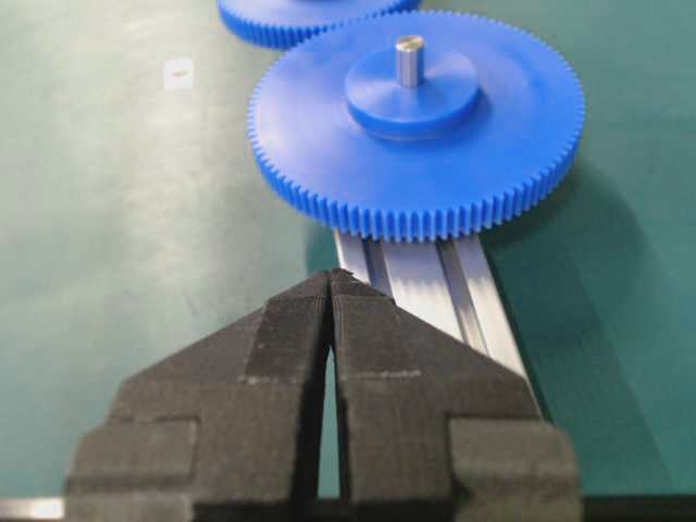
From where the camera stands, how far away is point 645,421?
0.883 feet

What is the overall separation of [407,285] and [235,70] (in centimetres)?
22.7

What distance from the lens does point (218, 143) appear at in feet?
1.324

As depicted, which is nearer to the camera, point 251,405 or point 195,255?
point 251,405

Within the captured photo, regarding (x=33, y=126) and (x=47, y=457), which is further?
(x=33, y=126)

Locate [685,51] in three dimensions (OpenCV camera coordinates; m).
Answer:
(0.202, -0.130, 0.417)

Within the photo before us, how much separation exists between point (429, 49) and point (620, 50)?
158 mm

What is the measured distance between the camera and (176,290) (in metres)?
0.334

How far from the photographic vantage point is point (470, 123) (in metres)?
0.311

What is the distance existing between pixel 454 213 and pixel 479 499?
0.212 metres

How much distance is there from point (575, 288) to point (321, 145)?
0.129 meters

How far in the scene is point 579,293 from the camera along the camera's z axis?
31.1 cm

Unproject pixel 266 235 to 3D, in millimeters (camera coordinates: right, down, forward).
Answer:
(-38, -18, 352)

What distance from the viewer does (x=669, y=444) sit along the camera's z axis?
0.262 metres

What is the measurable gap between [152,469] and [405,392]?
0.103ft

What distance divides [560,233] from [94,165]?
25.7 cm

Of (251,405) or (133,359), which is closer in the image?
(251,405)

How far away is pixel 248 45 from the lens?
0.467 meters

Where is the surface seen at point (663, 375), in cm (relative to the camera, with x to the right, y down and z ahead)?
(12.8, 4.2, 28.1)

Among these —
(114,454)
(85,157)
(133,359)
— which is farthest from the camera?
(85,157)

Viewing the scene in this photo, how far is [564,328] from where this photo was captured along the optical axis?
30.0 centimetres

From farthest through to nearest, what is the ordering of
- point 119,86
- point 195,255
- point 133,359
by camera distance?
point 119,86, point 195,255, point 133,359

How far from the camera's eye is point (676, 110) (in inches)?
15.10
